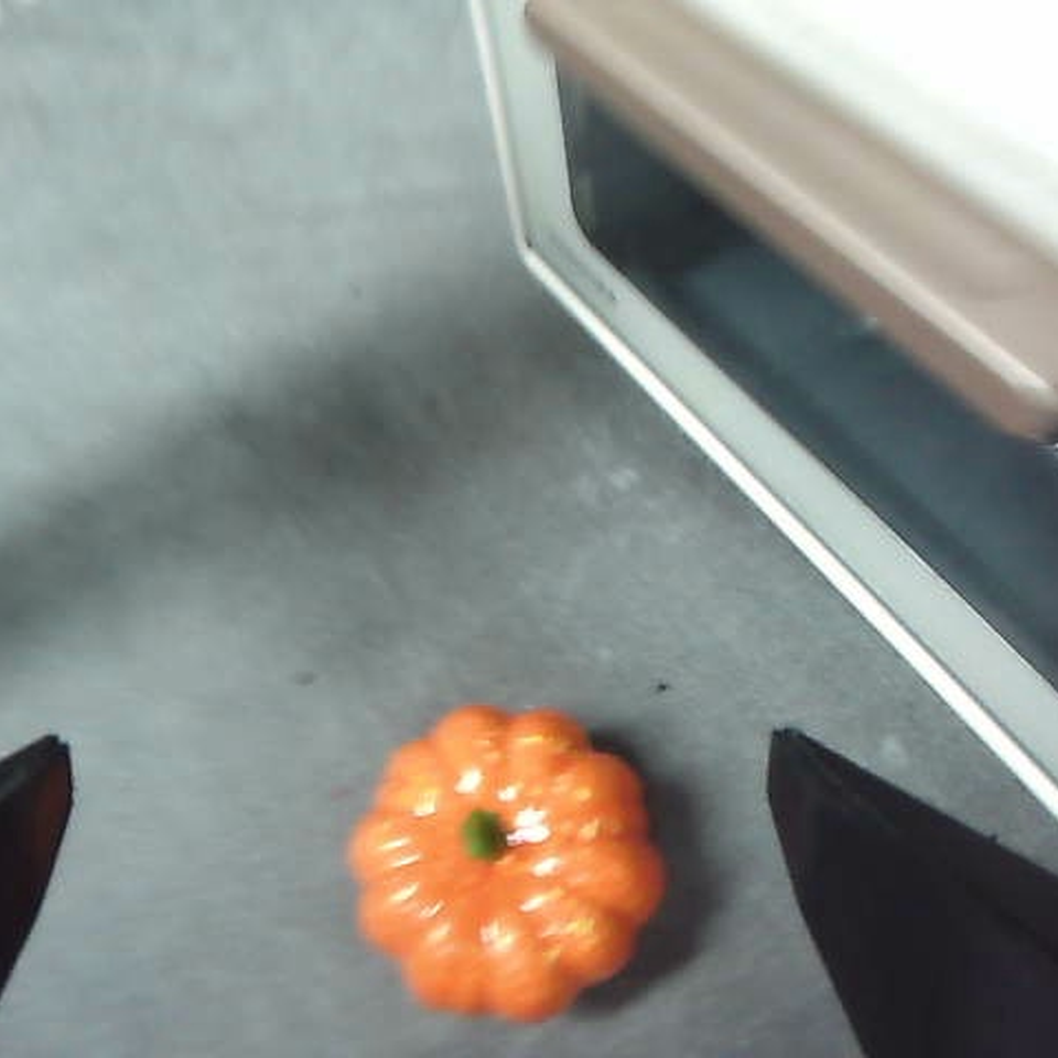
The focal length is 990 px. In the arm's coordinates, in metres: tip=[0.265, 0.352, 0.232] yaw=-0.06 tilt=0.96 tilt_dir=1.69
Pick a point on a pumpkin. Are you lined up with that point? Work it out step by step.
Pumpkin: pixel (505, 889)
Going straight down, the gripper lands at: (564, 967)
Error right in the image ≈ -0.013 m
Error up in the image ≈ 0.017 m
Image right, in the arm's axes = (cos(yaw), sin(yaw)) = (cos(-0.06), sin(-0.06)) = (0.998, -0.060)
Image up, in the arm's axes = (-sin(yaw), cos(yaw)) = (0.060, 0.998)
Move = error right × image right + error up × image up = -0.013 × (0.998, -0.060) + 0.017 × (0.060, 0.998) = (-0.012, 0.018) m
New position = tip + move = (0.265, 0.352) + (-0.012, 0.018) = (0.253, 0.370) m
Length of the move = √((-0.012)² + 0.018²) = 0.022 m
Lined up (within 0.02 m)? 0.022 ≥ 0.02, so no
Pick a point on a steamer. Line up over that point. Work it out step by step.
Steamer: pixel (754, 463)
Going straight down, the gripper lands at: (564, 967)
Error right in the image ≈ 0.071 m
Error up in the image ≈ 0.143 m
Image right, in the arm's axes = (cos(yaw), sin(yaw)) = (cos(-0.06), sin(-0.06)) = (0.998, -0.060)
Image up, in the arm's axes = (-sin(yaw), cos(yaw)) = (0.060, 0.998)
Move = error right × image right + error up × image up = 0.071 × (0.998, -0.060) + 0.143 × (0.060, 0.998) = (0.079, 0.138) m
New position = tip + move = (0.265, 0.352) + (0.079, 0.138) = (0.344, 0.490) m
Length of the move = √(0.079² + 0.138²) = 0.159 m
Lined up before moving (within 0.02 m)? 0.159 ≥ 0.02, so no
